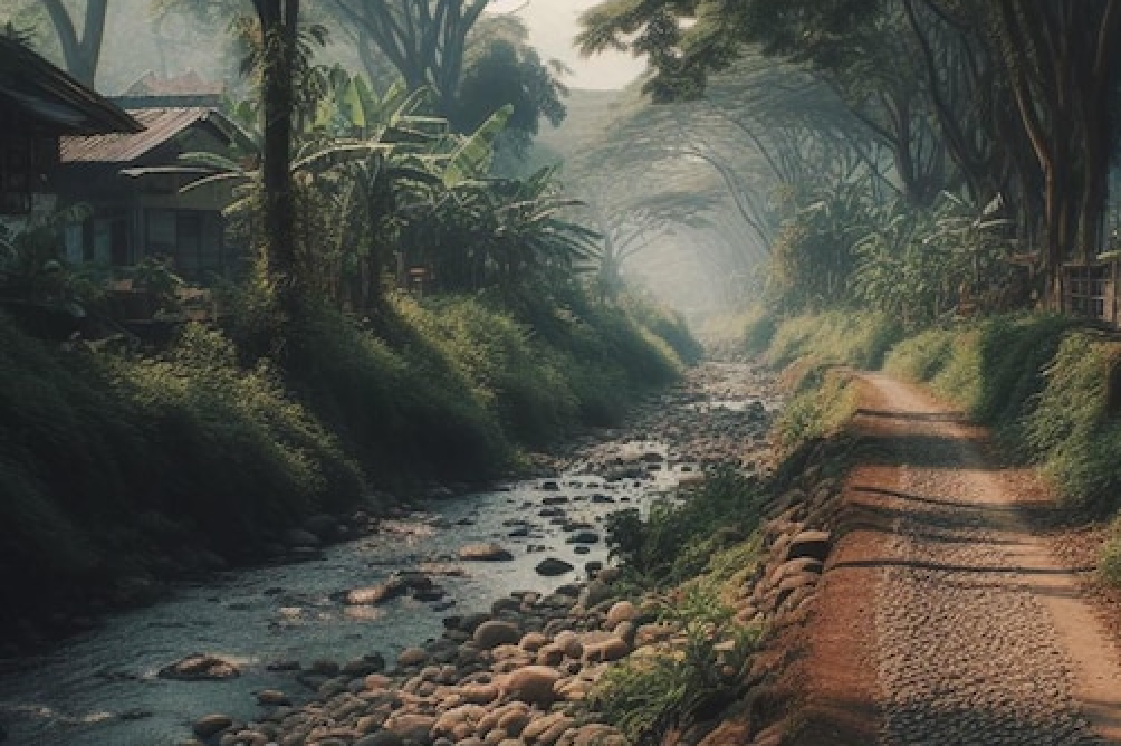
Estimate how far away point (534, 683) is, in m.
9.258
